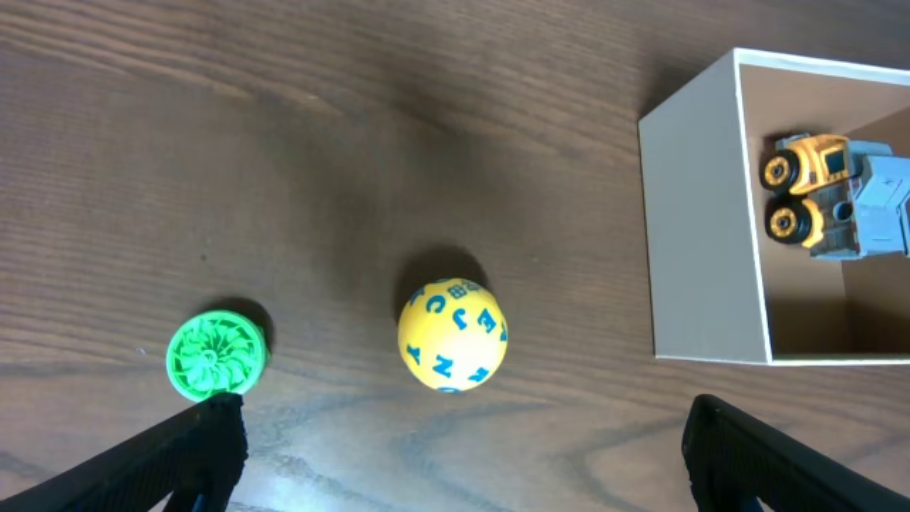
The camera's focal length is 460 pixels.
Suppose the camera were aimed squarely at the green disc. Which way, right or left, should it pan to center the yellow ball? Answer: right
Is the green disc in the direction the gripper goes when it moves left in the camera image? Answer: yes
